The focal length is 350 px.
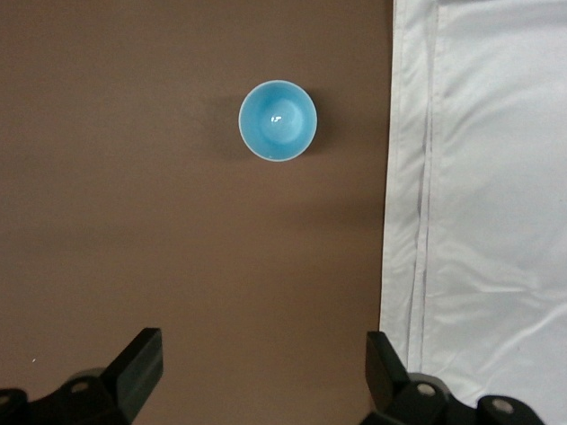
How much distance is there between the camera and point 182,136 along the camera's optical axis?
42.7cm

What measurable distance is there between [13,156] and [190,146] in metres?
0.230

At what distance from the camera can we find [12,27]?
0.404 meters

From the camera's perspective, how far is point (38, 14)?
1.313ft

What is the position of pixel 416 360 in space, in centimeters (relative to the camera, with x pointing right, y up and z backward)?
(18.8, -21.0, -48.7)

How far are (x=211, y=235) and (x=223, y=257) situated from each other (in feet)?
0.108

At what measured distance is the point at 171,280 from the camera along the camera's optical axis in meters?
0.475

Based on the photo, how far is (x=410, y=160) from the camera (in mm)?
421

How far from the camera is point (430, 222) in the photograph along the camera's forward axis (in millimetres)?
438

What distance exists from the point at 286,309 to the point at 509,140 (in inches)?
13.84

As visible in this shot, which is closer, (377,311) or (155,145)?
(155,145)

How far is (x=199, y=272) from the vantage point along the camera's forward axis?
0.470 meters

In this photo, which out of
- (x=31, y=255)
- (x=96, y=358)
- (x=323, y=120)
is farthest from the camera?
(x=96, y=358)

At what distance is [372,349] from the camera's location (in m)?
0.137

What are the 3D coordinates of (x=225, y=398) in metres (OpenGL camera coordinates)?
(-0.088, -0.280, -0.518)

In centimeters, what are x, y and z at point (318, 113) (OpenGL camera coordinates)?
(4.2, 11.8, -41.5)

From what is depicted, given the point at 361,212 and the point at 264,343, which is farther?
the point at 264,343

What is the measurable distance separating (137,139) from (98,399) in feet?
1.258

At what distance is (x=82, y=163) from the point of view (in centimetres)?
44.0

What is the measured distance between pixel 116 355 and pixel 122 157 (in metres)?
0.291

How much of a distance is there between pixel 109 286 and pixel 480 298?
1.660ft

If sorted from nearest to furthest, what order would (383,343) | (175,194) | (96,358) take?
1. (383,343)
2. (175,194)
3. (96,358)
